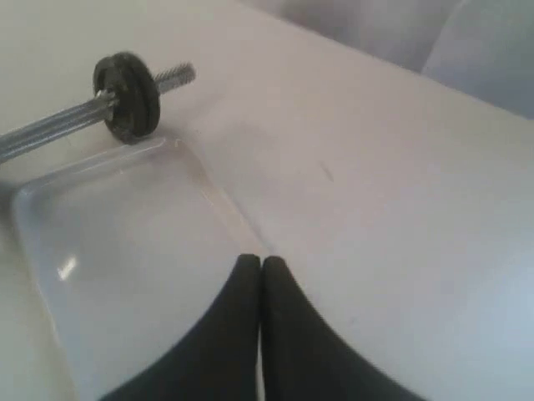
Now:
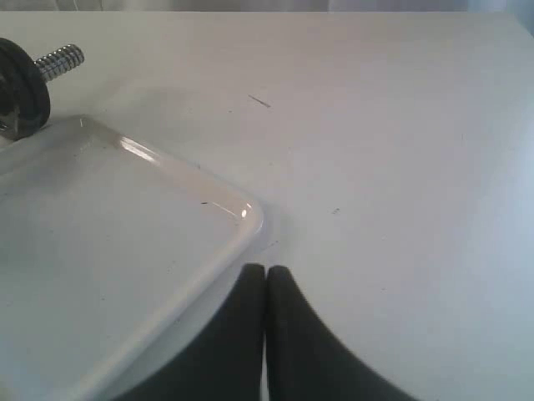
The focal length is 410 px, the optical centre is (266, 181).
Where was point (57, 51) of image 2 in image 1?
[175, 69]
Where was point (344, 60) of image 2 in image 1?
[415, 150]
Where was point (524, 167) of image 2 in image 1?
out of view
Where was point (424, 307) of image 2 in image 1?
out of view
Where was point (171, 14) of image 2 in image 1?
[276, 29]
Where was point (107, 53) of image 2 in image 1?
[210, 60]
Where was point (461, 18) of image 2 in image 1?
out of view
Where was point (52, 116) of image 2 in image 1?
[153, 123]
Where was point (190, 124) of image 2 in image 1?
[264, 175]
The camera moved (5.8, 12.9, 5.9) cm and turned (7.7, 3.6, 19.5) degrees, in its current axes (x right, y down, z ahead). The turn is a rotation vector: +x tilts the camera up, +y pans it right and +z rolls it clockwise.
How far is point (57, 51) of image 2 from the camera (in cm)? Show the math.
Match in image 1: (175, 69)
Lens distortion: small
Without the rotation = (175, 69) rotated by (-7.7, -3.6, -19.5) degrees = (127, 165)
Shift in y = 165 - 51 = 114 px
Pixels from centre = 165 - 181 = -16 px
Depth = (focal length · move down - pixels from centre · move ahead) / shift = (410 · 12.9 - (-16) · 5.9) / 114 = (5289 - (-94.4)) / 114 = 5383.4 / 114 = 47.2 cm
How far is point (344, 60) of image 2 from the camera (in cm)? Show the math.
Match in image 1: (415, 150)
Lens distortion: small
Without the rotation = (415, 150) rotated by (-7.7, -3.6, -19.5) degrees = (377, 162)
Shift in y = 162 - 60 = 102 px
Pixels from centre = 162 - 181 = -19 px
Depth = (focal length · move down - pixels from centre · move ahead) / shift = (410 · 12.9 - (-19) · 5.9) / 102 = (5289 - (-112.1)) / 102 = 5401.1 / 102 = 53.0 cm
